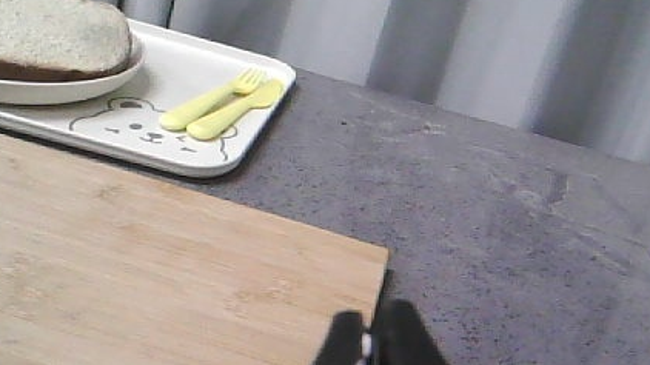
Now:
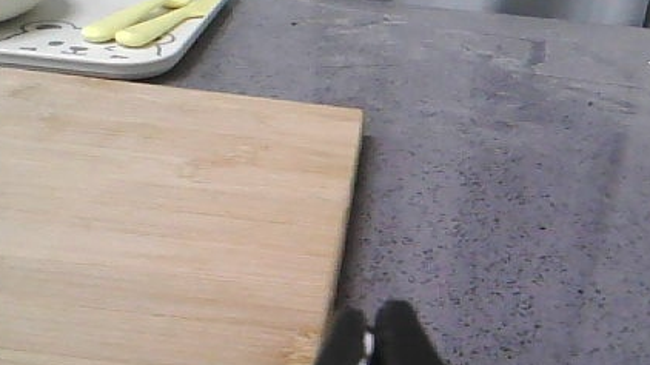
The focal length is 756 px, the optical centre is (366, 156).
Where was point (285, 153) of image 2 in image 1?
[316, 293]
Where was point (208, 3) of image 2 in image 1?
[271, 92]
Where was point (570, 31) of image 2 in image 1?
[594, 164]
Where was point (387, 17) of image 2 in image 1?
[428, 125]
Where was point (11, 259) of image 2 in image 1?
out of view
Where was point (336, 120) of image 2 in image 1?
[363, 259]
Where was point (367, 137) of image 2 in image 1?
[388, 273]
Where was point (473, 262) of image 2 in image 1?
out of view
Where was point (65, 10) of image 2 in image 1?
[147, 86]
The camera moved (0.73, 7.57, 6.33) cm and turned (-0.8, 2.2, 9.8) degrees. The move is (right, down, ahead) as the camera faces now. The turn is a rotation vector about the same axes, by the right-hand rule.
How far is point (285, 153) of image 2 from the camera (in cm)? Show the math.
Same point in image 1: (316, 293)
Lens distortion: small
Corrected for the turn = (316, 293) rotated by (0.8, -2.2, -9.8) degrees = (310, 292)
Shift in y = 292 - 153 = 139 px
Pixels from centre = 292 - 156 = 136 px
Depth = (focal length * move down - pixels from centre * move ahead) / shift = (756 * 7.57 - 136 * 6.33) / 139 = (5722.92 - 860.88) / 139 = 4862.04 / 139 = 35.0 cm
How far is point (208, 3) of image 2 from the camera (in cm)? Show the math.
Same point in image 1: (271, 92)
Lens distortion: small
Corrected for the turn = (271, 92) rotated by (0.8, -2.2, -9.8) degrees = (231, 101)
Shift in y = 101 - 3 = 98 px
Pixels from centre = 101 - 156 = -55 px
Depth = (focal length * move down - pixels from centre * move ahead) / shift = (756 * 7.57 - (-55) * 6.33) / 98 = (5722.92 - (-348.15)) / 98 = 6071.07 / 98 = 61.9 cm
